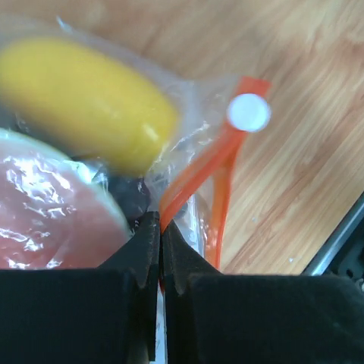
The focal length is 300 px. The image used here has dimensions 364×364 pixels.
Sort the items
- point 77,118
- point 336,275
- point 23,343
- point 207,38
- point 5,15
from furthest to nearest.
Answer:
point 336,275, point 207,38, point 5,15, point 77,118, point 23,343

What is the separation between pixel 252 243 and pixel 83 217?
0.191 meters

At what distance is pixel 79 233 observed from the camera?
122 millimetres

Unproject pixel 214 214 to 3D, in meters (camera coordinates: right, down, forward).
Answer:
(0.027, 0.028, 0.257)

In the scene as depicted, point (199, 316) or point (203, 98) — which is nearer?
point (199, 316)

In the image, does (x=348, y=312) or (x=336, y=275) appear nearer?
(x=348, y=312)

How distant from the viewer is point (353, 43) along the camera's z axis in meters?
0.316

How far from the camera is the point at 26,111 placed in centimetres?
13.9

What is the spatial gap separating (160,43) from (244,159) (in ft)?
0.402

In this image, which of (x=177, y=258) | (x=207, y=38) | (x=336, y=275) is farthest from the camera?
(x=336, y=275)

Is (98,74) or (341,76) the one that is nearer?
(98,74)

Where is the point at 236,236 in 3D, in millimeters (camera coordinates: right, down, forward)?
(49, 49, 270)

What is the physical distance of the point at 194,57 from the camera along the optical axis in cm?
25.3

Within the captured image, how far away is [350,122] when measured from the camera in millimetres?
317

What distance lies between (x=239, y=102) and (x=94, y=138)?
0.068 m

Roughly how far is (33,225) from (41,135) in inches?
1.92

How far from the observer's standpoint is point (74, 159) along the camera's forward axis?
14.4 cm

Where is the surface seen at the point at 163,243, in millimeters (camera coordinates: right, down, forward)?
(-7, 22, 106)

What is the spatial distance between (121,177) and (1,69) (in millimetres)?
79

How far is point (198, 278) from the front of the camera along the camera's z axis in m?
0.035

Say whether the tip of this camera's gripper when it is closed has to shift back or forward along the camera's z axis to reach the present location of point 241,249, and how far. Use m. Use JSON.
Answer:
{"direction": "forward", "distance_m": 0.123}

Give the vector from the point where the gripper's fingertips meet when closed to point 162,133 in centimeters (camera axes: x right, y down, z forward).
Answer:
(0.1, -4.3, -0.4)

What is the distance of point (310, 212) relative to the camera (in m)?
0.300

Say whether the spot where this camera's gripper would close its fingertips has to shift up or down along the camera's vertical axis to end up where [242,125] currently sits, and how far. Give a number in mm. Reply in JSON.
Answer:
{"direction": "up", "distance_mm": 44}

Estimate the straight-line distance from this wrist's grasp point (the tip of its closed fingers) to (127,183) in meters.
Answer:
0.026

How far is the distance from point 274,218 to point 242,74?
0.136 m

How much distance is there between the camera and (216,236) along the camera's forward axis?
258 millimetres
